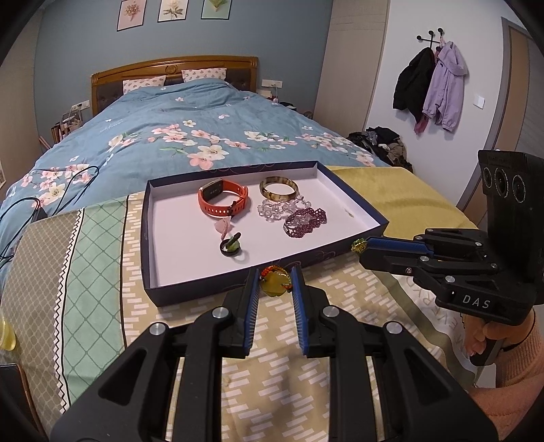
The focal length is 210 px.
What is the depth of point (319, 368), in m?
0.139
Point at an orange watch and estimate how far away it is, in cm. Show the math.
Position in the image: (218, 186)
Edges: (198, 191), (245, 205)
Size in pixels = sqrt((245 - 198)^2 + (205 - 191)^2) = 49 px
Real size: about 6.7 cm
Distance = focal length * real size / size in pixels = 210 * 6.7 / 49 = 28.7 cm
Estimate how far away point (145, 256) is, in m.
0.170
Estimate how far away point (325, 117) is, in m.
2.318
